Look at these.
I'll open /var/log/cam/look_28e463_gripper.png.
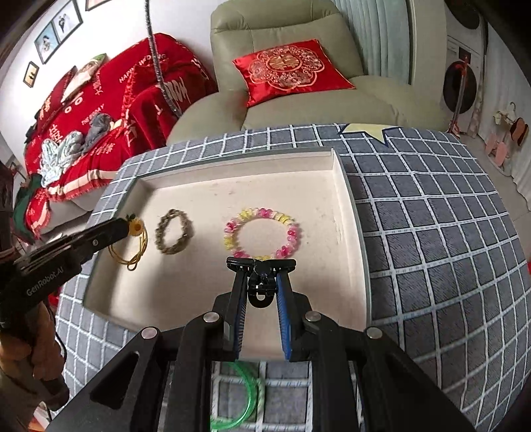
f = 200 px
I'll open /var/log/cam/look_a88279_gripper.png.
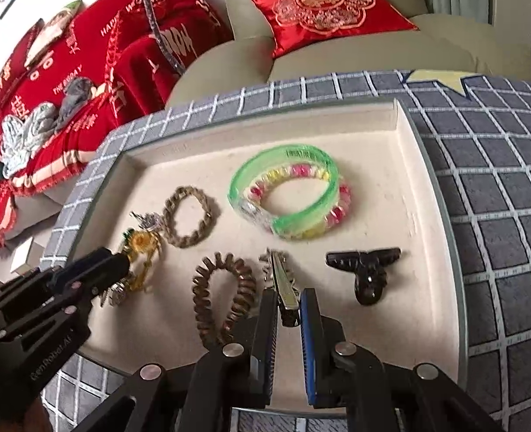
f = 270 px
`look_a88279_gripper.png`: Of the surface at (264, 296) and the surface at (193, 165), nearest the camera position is the surface at (264, 296).
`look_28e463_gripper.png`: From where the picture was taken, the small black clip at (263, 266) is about 122 mm away.
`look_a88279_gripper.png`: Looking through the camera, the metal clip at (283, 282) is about 136 mm away.
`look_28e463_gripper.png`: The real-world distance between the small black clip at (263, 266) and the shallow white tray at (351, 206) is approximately 100 mm.
